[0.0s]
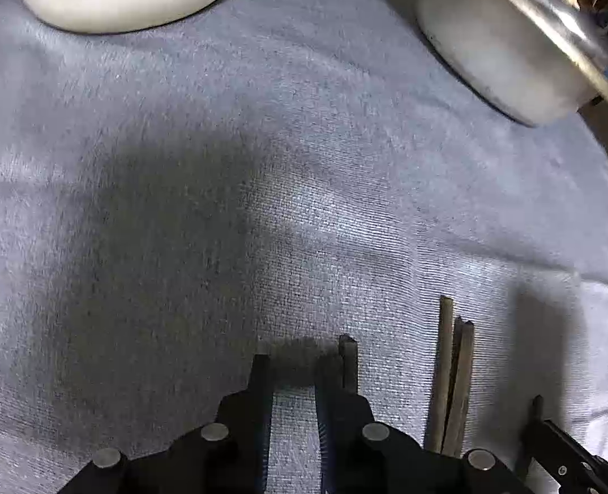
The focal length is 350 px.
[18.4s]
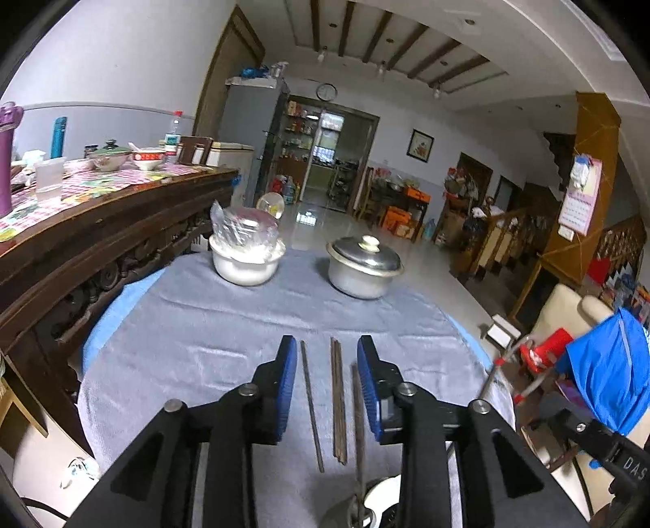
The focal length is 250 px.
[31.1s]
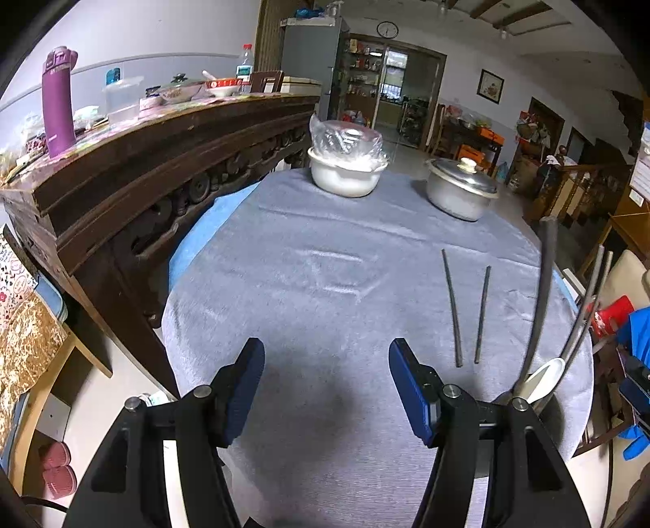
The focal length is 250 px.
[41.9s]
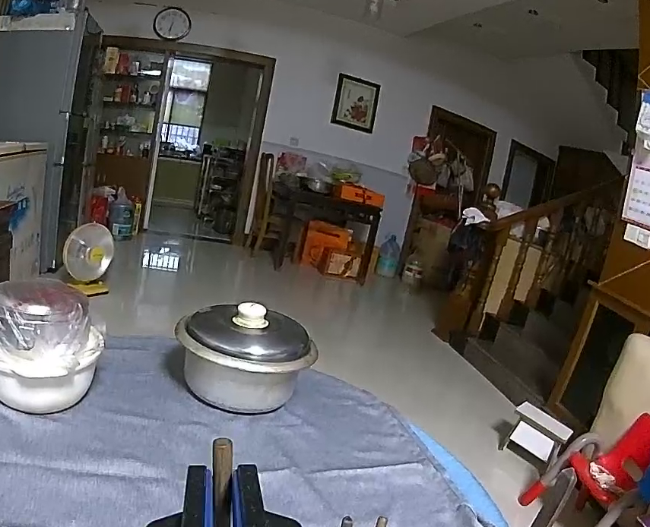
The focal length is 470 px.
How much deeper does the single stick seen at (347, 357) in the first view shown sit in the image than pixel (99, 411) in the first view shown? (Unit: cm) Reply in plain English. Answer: Around 3.5 centimeters deeper.
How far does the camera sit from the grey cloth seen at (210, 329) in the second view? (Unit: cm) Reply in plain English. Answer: I'd say 40.0 centimeters.
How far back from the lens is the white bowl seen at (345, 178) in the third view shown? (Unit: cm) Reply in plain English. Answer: Around 48.3 centimeters.
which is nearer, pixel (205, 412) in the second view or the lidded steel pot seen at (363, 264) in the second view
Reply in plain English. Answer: Pixel (205, 412) in the second view is in front.
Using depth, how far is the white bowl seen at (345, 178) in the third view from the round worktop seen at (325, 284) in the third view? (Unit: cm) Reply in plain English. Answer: Roughly 26.7 centimeters.
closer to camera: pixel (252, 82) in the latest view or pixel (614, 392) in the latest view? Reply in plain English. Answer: I'd say pixel (614, 392) in the latest view.
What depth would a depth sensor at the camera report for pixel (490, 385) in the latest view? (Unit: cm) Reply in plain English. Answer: Its depth is about 277.3 centimeters.
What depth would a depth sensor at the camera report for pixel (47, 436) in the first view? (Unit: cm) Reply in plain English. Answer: 8.6 centimeters or so.
